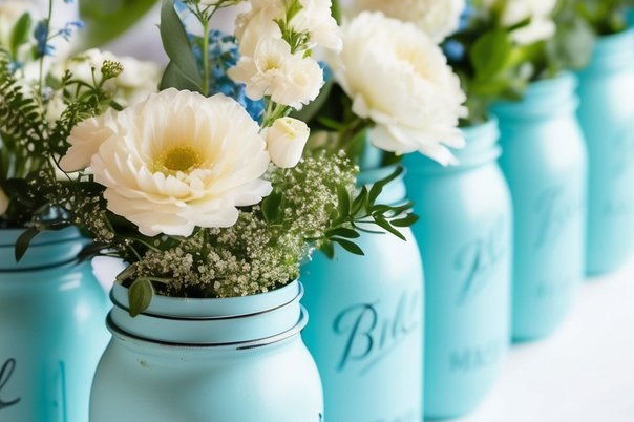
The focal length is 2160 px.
Need to know the nearer one: the spot at pixel (x=424, y=6) or the spot at pixel (x=287, y=247).
a: the spot at pixel (x=424, y=6) b: the spot at pixel (x=287, y=247)
-> b
Please tell me the depth of the white flower located at (x=182, y=163) as seen from the camera.
a: 56.8 centimetres b: 94.9 centimetres c: 158.5 centimetres
-> b
Taking 60 centimetres as the threshold, is the spot at pixel (x=202, y=373) beyond it from the camera?
a: Yes b: No
-> a
Find the distance between the spot at pixel (x=5, y=184) and the camera.
a: 105.1 centimetres b: 198.2 centimetres c: 55.7 centimetres
-> a
Estimate the true distance between the white flower located at (x=182, y=163) and the spot at pixel (x=287, y=247).
a: 2.5 centimetres b: 4.1 centimetres c: 10.9 centimetres d: 6.7 centimetres
-> d
